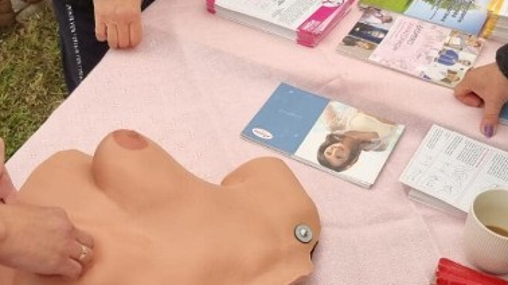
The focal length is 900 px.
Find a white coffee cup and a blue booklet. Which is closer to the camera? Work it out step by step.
White coffee cup: at (504, 231), depth ≈ 98.5 cm
Blue booklet: at (324, 133), depth ≈ 114.3 cm
Compare the depths: 98.5 < 114.3
Closer: white coffee cup
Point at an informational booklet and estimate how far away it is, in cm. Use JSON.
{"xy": [489, 170], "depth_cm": 108.9}
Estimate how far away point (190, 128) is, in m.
1.142
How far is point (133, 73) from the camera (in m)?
1.214
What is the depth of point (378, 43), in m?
1.269
